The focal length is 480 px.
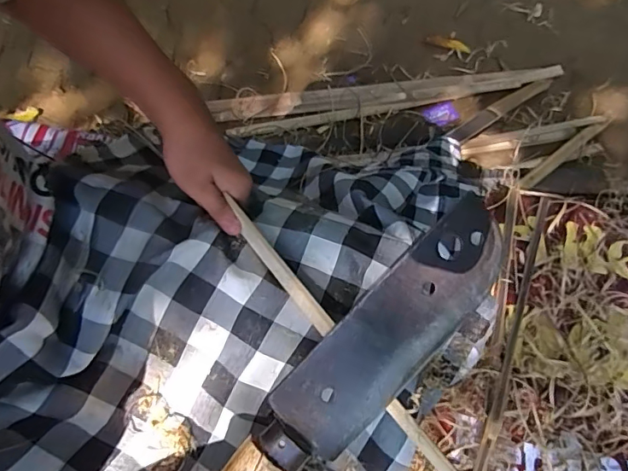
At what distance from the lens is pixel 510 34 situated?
1.326 meters

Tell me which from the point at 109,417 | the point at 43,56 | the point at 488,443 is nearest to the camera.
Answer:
the point at 109,417

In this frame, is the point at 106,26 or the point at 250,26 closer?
the point at 106,26

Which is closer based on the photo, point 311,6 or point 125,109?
point 125,109

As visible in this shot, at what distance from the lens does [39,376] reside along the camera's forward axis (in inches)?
15.67

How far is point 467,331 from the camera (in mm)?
494

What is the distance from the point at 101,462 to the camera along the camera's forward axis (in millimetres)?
408

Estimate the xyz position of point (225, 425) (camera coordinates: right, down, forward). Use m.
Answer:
(-0.076, 0.164, 0.417)

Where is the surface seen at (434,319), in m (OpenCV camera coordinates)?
(0.089, 0.062, 0.355)

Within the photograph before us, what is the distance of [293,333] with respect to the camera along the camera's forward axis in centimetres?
40.8

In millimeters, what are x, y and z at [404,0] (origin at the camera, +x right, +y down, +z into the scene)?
(261, -676, 1386)

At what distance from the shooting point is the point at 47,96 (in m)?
1.255

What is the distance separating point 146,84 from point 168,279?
16.9 cm

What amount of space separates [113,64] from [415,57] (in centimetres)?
104.8

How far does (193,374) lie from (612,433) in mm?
468

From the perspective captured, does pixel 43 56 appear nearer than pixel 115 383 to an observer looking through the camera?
No

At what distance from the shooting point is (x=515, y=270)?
60.7cm

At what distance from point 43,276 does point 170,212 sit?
0.396 ft

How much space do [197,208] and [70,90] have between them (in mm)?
1022

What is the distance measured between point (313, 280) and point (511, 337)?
296 mm

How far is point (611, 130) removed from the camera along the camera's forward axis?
1.181m

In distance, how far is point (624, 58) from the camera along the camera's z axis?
127.3 cm

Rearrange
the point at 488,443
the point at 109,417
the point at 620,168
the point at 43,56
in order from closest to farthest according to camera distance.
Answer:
1. the point at 109,417
2. the point at 488,443
3. the point at 620,168
4. the point at 43,56
